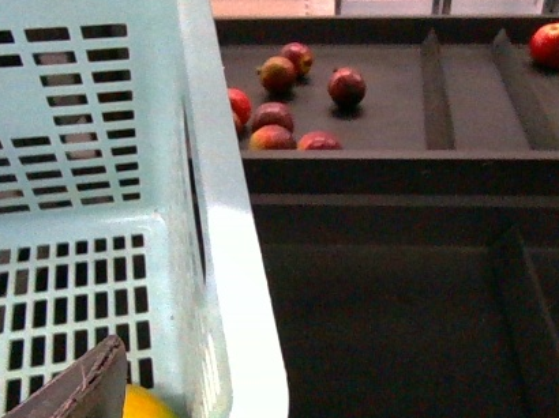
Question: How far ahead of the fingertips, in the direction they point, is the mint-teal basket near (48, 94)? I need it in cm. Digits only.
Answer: 26.0

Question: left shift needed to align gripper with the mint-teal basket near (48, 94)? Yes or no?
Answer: yes

